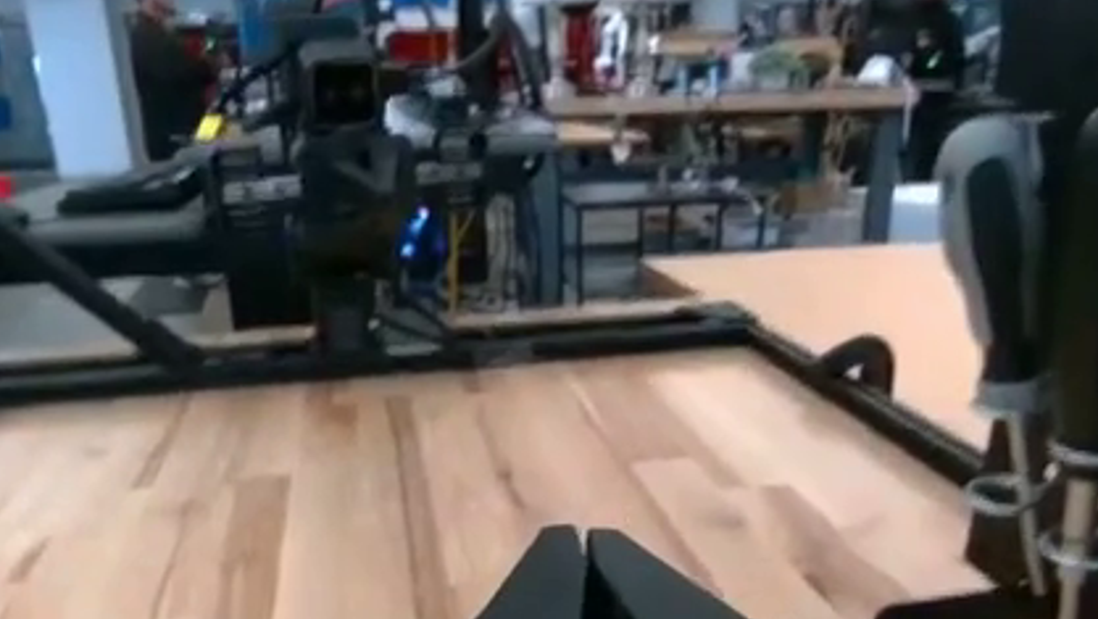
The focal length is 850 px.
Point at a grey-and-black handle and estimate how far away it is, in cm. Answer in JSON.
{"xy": [988, 154], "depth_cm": 27.2}
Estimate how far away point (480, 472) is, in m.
0.556
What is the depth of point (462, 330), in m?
0.812
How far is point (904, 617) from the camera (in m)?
0.377
